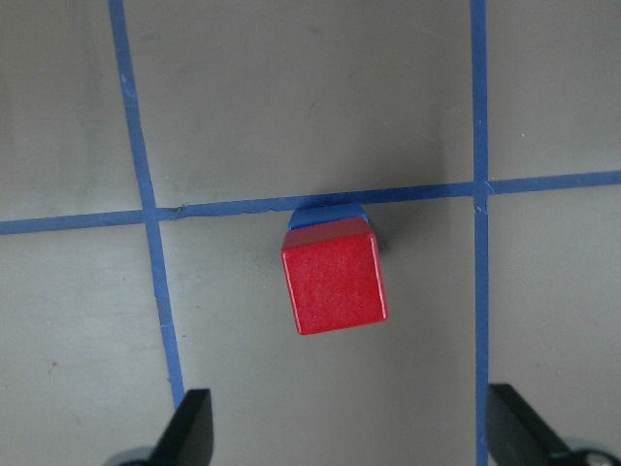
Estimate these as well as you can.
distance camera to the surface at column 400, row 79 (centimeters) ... 30
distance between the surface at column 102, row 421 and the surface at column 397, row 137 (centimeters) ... 32
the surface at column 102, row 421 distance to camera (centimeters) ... 36
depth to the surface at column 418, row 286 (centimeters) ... 33
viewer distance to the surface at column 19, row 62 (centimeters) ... 30
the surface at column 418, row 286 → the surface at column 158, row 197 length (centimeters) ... 20
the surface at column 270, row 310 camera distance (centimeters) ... 34
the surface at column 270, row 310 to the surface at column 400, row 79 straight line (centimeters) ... 19
